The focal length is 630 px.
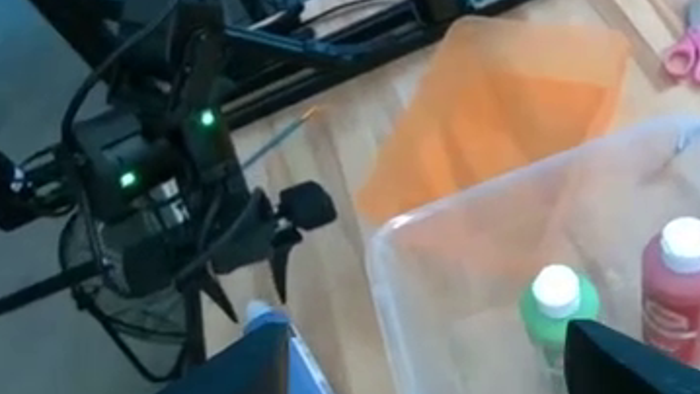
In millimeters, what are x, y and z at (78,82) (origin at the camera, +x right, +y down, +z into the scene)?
(-1098, -459, 2678)

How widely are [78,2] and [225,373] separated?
2.187ft

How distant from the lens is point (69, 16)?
0.665m

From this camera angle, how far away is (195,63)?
1.585ft

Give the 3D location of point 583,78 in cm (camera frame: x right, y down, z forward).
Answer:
(23.9, -12.0, 64.6)

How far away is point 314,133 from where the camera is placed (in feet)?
2.532

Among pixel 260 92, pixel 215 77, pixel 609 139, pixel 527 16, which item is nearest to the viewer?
pixel 609 139

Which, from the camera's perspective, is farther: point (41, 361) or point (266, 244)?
point (41, 361)

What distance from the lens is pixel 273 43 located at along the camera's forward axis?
75.0 cm

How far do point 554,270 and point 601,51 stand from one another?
0.325 metres

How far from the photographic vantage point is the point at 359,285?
0.628 m

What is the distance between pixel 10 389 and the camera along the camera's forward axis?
6.098ft

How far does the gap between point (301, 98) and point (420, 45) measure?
160mm

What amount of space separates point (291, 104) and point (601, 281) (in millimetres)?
442

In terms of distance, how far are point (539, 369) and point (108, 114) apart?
39.6 centimetres

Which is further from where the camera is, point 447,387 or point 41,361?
point 41,361

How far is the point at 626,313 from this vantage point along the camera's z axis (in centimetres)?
51.5

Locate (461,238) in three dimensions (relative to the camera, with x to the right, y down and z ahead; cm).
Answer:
(8.7, 3.3, 49.2)

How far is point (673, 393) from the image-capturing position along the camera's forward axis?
0.074 metres

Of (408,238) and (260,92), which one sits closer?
(408,238)

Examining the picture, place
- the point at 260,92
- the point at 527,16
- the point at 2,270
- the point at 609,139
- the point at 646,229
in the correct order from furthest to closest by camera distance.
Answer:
the point at 2,270 > the point at 260,92 > the point at 527,16 > the point at 646,229 > the point at 609,139

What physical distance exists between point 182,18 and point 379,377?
338mm

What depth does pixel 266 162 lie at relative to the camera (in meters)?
0.774
